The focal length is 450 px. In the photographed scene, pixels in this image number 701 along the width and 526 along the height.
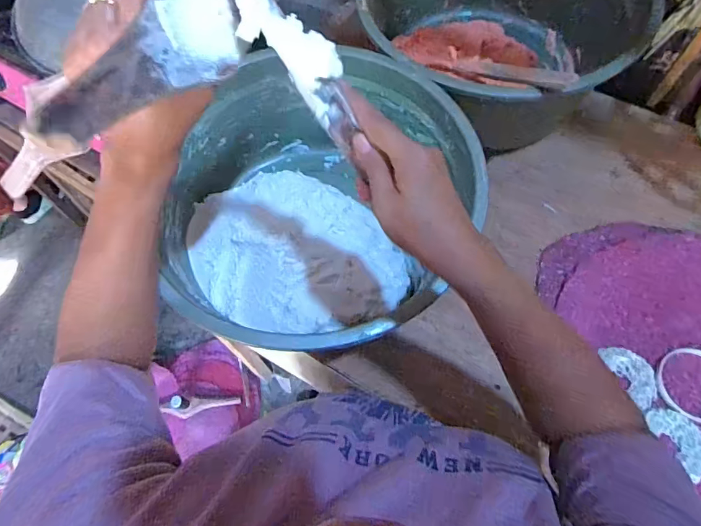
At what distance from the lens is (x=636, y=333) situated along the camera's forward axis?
62.0cm

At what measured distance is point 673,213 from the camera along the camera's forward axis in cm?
69.2

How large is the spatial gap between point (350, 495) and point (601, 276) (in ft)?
1.717

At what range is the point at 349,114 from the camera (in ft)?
1.110

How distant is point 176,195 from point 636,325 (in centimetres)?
63.8

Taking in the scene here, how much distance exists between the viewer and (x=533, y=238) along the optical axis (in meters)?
0.690

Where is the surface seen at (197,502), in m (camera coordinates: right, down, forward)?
(-0.089, 0.139, 0.258)

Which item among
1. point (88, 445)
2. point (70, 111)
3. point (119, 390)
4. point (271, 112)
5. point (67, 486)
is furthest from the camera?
point (271, 112)

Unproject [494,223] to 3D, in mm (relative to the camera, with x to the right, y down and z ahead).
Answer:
(217, -60, 701)

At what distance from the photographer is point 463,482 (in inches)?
12.23

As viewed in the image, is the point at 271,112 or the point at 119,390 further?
the point at 271,112

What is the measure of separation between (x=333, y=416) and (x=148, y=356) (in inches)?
7.13

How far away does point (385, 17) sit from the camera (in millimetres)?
784

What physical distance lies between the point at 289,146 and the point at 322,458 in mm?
550

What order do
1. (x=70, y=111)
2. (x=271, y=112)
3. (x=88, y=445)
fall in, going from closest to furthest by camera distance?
(x=70, y=111) → (x=88, y=445) → (x=271, y=112)

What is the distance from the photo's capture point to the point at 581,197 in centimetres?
71.5

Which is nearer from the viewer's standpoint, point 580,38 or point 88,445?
point 88,445

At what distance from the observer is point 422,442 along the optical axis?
1.147 feet

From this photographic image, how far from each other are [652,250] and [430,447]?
508mm

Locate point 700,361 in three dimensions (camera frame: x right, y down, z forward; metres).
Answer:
(0.439, 0.124, 0.596)

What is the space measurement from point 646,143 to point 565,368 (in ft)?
1.885

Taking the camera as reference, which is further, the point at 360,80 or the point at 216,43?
the point at 360,80

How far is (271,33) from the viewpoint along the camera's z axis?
31.2 cm
